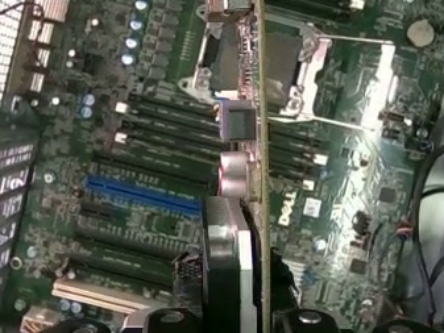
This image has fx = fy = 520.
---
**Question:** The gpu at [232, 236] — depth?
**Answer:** 5.1 inches.

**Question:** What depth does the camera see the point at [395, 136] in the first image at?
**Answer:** 15.2 inches.

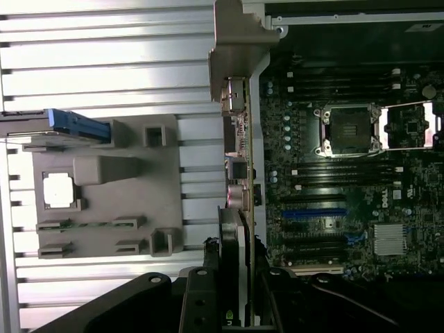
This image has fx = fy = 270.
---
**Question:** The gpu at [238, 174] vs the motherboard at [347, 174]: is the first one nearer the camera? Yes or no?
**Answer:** Yes.

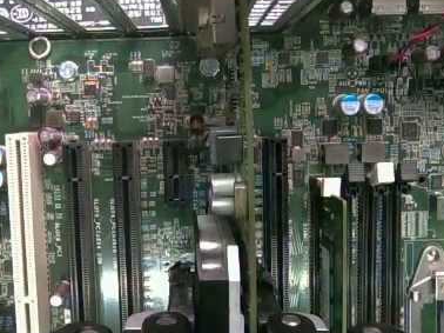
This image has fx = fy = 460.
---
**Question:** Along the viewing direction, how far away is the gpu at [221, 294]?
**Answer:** 4.8 inches.

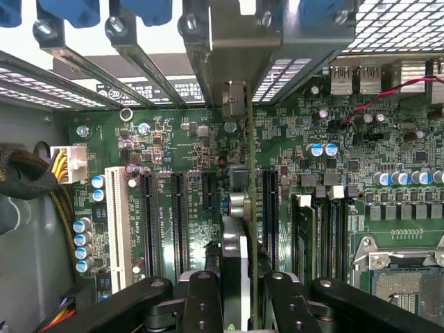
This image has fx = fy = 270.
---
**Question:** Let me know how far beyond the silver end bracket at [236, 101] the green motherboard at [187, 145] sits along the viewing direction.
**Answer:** 2.3 inches.

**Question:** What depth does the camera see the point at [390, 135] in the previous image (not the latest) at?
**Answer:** 7.7 inches.

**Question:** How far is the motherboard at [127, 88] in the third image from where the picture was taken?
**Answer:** 7.4 inches.

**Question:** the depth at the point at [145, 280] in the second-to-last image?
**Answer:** 7.8 inches.

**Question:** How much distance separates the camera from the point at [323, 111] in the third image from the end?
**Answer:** 15.3 inches.

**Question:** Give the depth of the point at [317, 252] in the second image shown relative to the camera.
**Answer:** 15.5 inches.

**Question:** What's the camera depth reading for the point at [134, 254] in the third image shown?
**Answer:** 7.7 inches.

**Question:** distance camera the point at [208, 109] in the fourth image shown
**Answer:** 7.2 inches.

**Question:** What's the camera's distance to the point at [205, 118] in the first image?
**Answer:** 15.1 inches.

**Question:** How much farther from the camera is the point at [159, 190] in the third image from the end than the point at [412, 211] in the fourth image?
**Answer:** 9.0 inches.

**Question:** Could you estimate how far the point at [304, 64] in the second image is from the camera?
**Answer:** 14.8 inches.

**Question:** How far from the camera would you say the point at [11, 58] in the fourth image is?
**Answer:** 3.4 inches.

